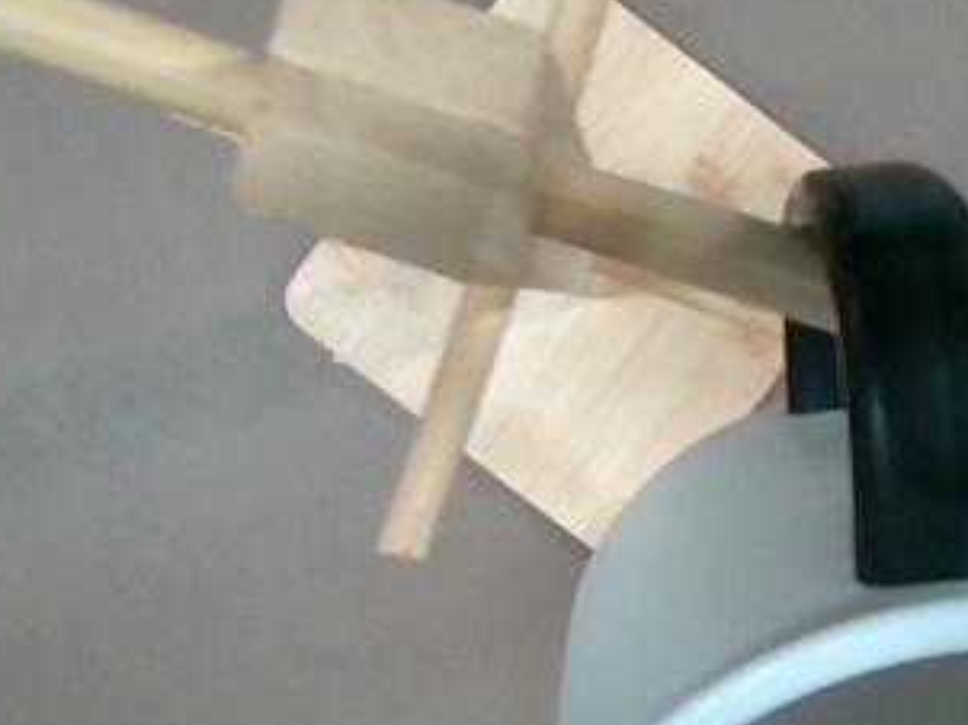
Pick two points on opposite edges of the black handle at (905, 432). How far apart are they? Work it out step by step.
Actual size ≈ 4.3 cm
Opposite edges: (891, 164), (914, 580)
Size in pixels = √((914 - 891)² + (580 - 164)²) = 417 px
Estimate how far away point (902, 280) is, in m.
0.117
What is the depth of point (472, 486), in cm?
45.9
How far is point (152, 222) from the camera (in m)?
0.455
